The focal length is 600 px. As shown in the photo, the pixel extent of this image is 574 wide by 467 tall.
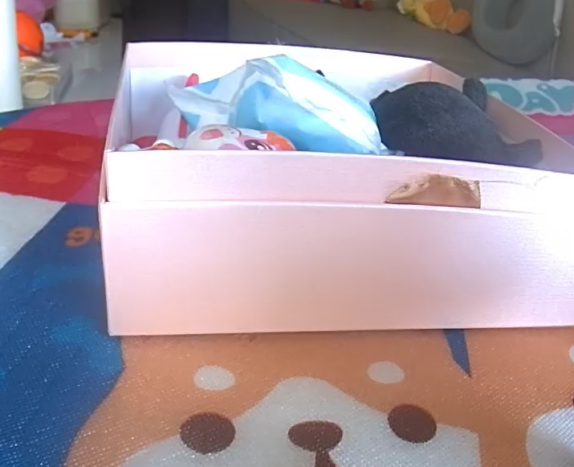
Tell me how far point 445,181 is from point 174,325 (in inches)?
4.15

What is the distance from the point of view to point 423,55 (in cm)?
137.5

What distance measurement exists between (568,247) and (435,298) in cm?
6.1

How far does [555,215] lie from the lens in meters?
0.214

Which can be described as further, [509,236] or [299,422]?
[509,236]

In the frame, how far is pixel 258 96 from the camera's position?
232 mm

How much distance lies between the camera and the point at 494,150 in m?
0.266

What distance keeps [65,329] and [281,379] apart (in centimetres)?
8.0

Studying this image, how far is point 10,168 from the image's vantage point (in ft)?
1.075

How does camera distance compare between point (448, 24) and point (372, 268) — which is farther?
point (448, 24)

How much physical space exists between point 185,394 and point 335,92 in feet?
0.442

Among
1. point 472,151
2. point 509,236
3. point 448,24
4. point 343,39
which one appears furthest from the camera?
point 448,24

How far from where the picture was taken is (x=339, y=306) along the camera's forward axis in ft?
0.695

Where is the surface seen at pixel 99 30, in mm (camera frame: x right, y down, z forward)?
(-473, -556, 1491)

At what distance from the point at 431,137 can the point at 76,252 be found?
168mm

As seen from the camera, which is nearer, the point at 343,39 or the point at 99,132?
the point at 99,132

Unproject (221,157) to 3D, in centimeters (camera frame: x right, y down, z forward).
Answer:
(-1.9, -2.3, 17.9)

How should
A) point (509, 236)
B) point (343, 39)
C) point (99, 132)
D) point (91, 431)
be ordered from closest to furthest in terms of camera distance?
1. point (91, 431)
2. point (509, 236)
3. point (99, 132)
4. point (343, 39)

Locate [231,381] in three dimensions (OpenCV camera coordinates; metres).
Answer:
(-0.018, 0.048, 0.191)

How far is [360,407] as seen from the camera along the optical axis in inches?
7.35

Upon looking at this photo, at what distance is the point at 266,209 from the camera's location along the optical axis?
0.188 m

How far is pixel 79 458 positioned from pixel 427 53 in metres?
1.397

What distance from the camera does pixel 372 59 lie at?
332mm
